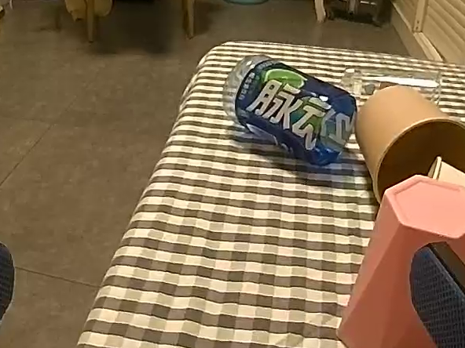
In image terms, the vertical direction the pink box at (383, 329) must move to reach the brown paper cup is up.
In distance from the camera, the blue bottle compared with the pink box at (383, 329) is farther.
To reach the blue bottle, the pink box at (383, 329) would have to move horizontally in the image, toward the left.
